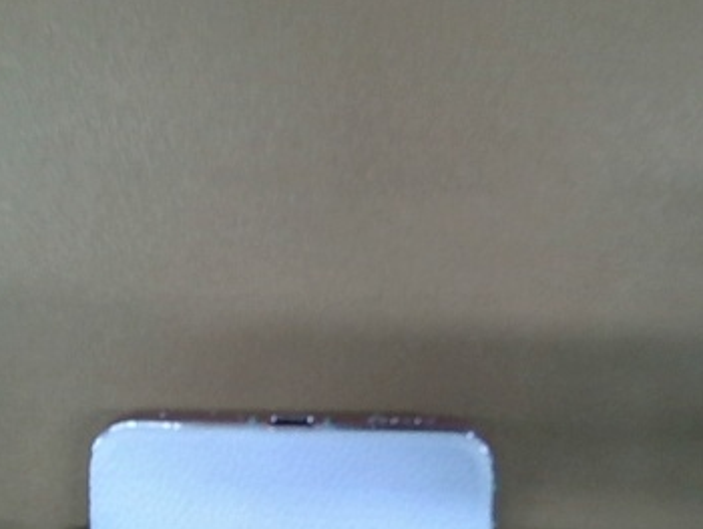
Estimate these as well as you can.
How far away does the phone @ 286,489 sit from the point where this was shot (cm)? It may not be in the frame, in which case answer 'can't see it'.
Around 13.8 centimeters.
How far does the surface at 312,63 sit from the surface at 639,55 (cm)?
Around 6.6 centimeters.
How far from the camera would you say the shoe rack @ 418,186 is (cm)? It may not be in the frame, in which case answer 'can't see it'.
can't see it
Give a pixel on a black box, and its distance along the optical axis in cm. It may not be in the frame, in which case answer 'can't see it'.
can't see it
